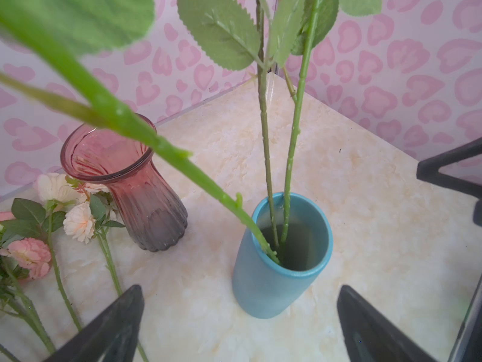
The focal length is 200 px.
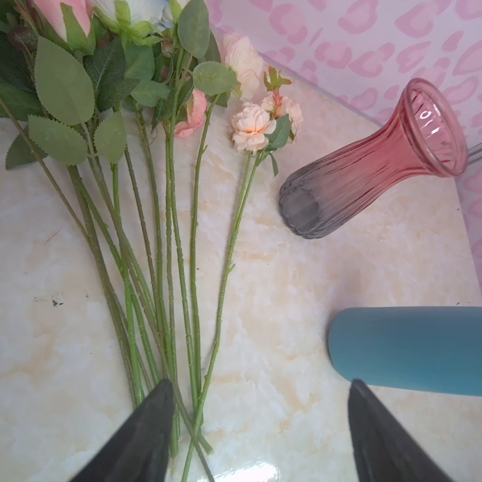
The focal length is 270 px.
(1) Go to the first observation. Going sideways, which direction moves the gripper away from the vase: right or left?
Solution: right
